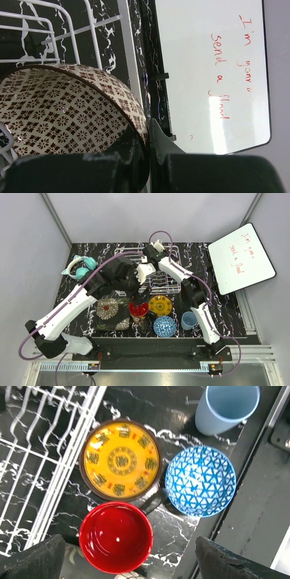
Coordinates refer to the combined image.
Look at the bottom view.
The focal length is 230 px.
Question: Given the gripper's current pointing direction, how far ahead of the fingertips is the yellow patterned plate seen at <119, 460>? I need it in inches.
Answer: 10.4 inches forward.

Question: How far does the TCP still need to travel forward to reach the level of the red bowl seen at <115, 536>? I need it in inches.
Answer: About 5.9 inches along the axis.

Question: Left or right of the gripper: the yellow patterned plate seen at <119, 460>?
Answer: Looks like left.

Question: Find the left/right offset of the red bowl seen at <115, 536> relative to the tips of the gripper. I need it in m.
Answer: Around 0.033 metres left.

